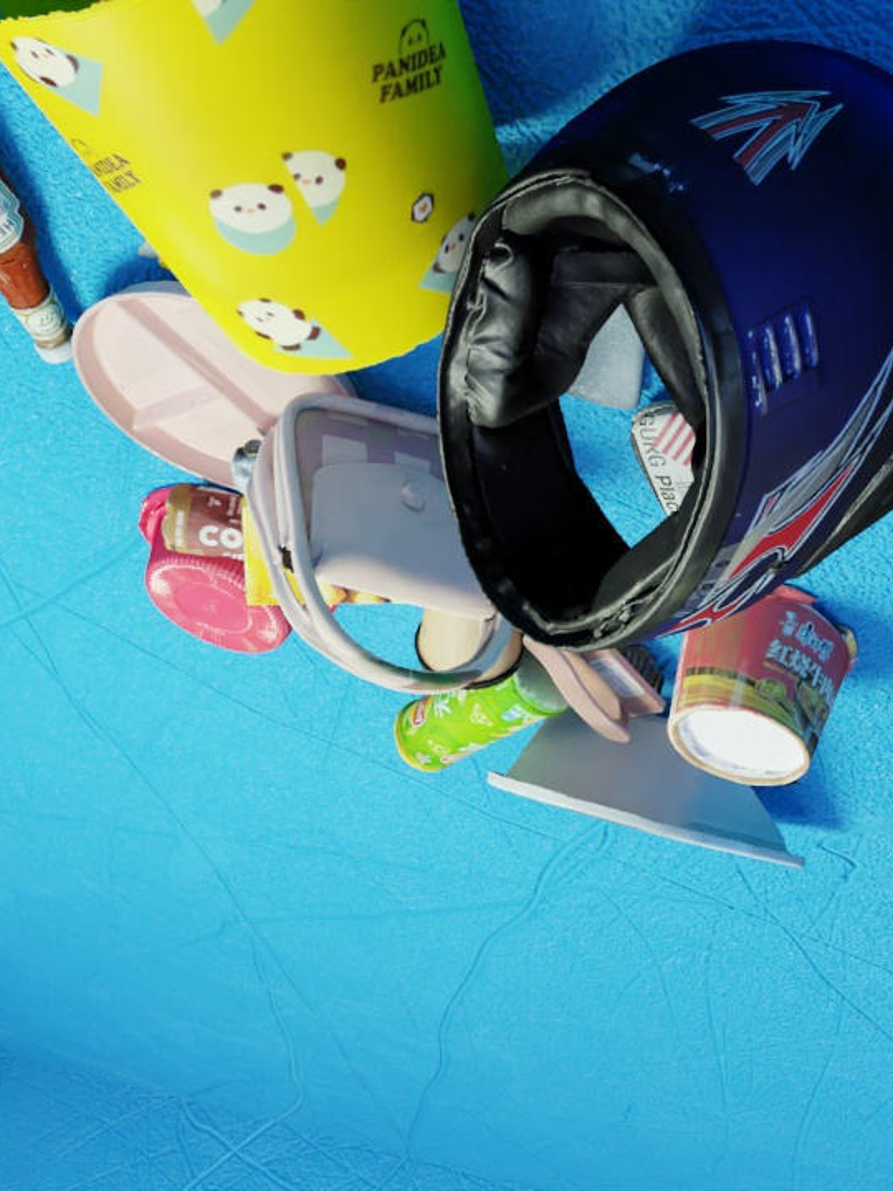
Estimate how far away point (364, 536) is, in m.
0.987
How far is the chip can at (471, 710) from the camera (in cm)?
135.3
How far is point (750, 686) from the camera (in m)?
1.103
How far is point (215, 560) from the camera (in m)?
1.304
